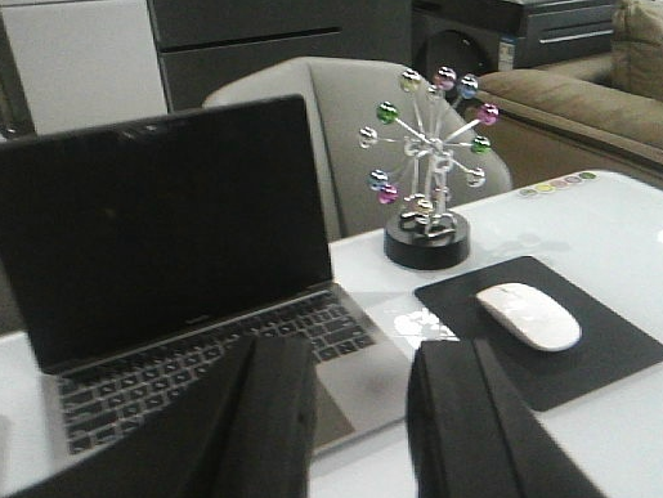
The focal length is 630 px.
### Tell which is farther away: the spot at pixel (449, 13) or the mouse @ (529, 315).
the spot at pixel (449, 13)

### Pick the farther one: the spot at pixel (10, 215) or the spot at pixel (515, 94).
the spot at pixel (515, 94)

### Depth reading at the spot at pixel (594, 23), in centimeters?
186.2 cm

